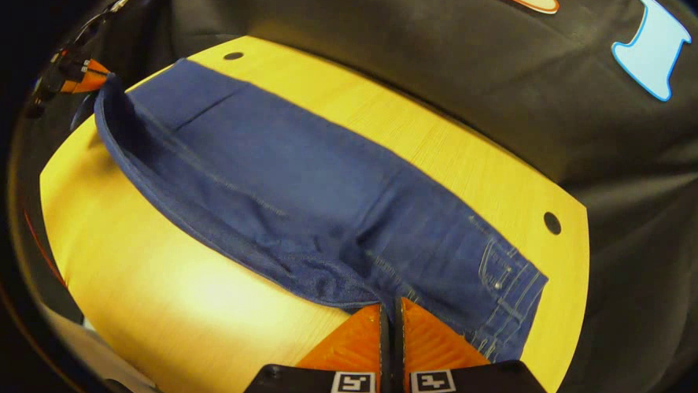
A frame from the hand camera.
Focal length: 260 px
<question>How far from the camera would you say the spot at (527, 337) is?</question>
<answer>0.221 metres.</answer>
<question>Is the spot at (408, 139) more in the foreground than the spot at (530, 341)?</question>
<answer>No.</answer>
<question>What's the camera's distance to the spot at (503, 25)?</question>
<answer>0.215 metres.</answer>
<question>How much distance separates the camera from the spot at (548, 341)?</question>
<answer>0.218 metres.</answer>
<question>how far is the spot at (527, 337) from the spot at (483, 189) in real life</question>
<answer>0.271 metres.</answer>
<question>depth from camera for the spot at (483, 189)</question>
<answer>0.363 metres.</answer>
<question>Is the spot at (463, 319) less than 0.43 metres from the camera?</question>
<answer>Yes.</answer>
<question>Please give distance of the spot at (530, 341) from the spot at (503, 25).</question>
<answer>0.497 metres.</answer>
